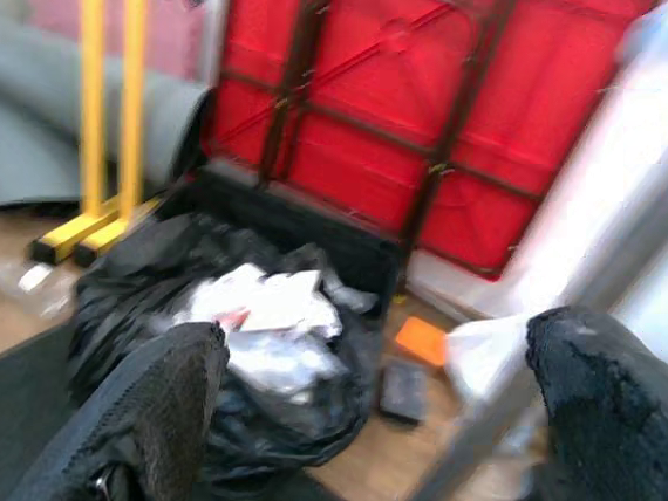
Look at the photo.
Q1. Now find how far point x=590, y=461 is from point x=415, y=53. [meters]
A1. 1.027m.

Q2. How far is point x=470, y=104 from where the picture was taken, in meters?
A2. 0.974m.

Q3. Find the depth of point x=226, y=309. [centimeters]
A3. 82.4cm.

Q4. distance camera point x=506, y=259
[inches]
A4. 43.3in.

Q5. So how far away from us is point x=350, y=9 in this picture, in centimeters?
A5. 100.9cm.

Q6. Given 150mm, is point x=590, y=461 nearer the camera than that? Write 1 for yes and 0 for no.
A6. 1

